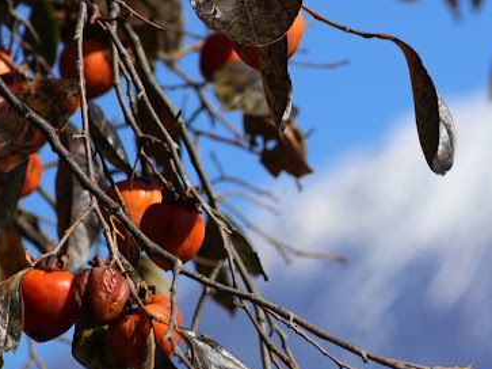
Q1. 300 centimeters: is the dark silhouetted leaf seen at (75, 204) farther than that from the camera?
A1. no

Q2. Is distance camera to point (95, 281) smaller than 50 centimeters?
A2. no

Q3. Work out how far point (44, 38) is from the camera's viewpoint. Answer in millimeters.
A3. Its depth is about 1456 millimeters.

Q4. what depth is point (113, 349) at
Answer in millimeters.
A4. I'd say 1104 millimeters.

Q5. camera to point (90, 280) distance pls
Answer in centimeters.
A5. Estimated at 108.9 centimeters.

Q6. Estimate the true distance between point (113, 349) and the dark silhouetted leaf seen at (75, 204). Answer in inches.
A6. ~9.9 inches

